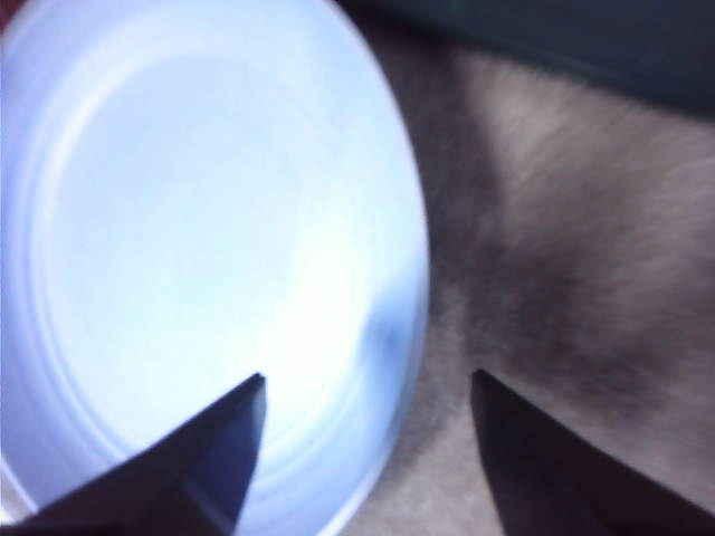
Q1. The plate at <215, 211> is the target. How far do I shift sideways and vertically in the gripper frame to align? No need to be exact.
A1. You'd move 5 cm to the left and 3 cm up.

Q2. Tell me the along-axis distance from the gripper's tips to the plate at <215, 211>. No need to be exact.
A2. About 6 cm along the axis.

